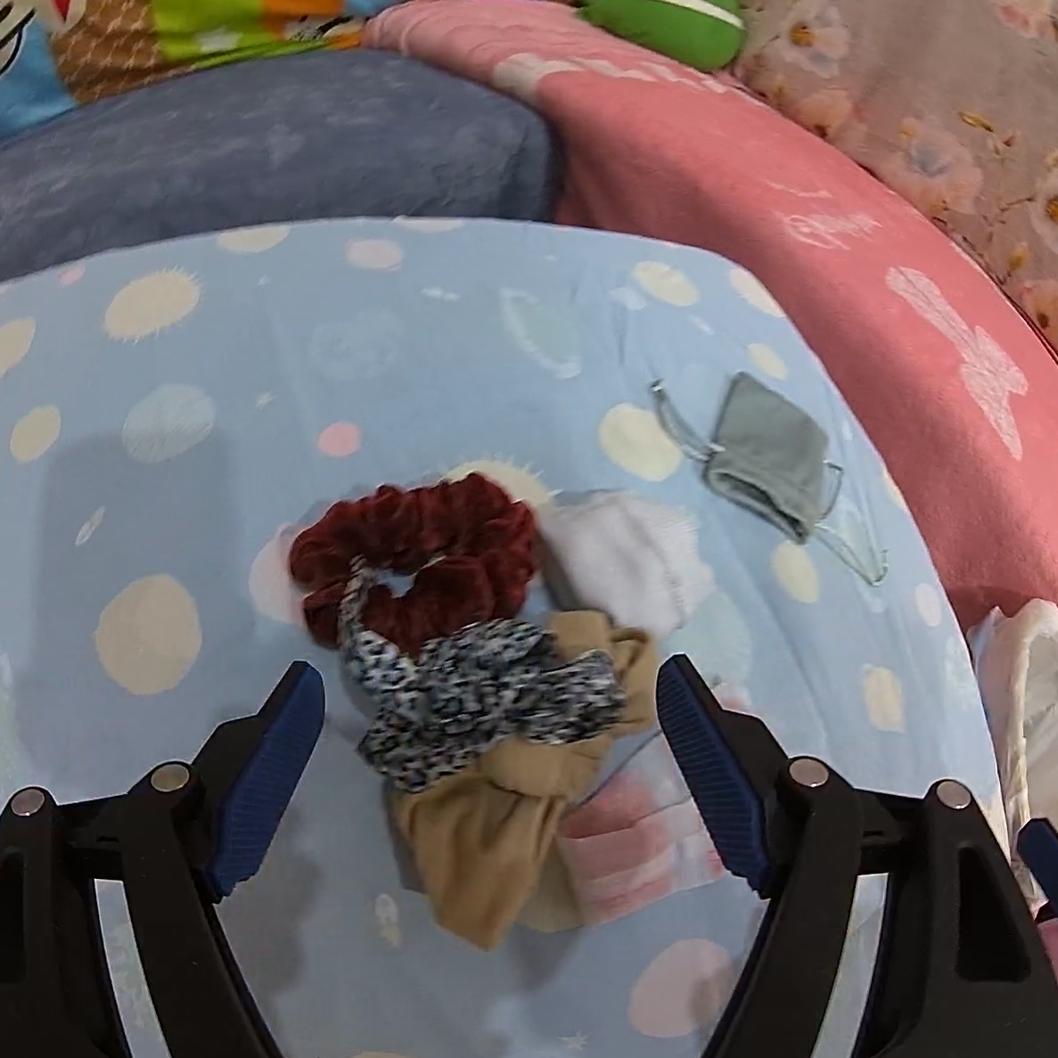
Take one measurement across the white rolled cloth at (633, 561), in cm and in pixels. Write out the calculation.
Actual size ≈ 7.5 cm
Edge pixels: (538, 513), (706, 598)
Size in the image = √((706 - 538)² + (598 - 513)²) = 188 px
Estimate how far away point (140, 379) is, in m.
0.23
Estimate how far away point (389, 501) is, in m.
0.19
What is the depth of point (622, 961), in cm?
15.1
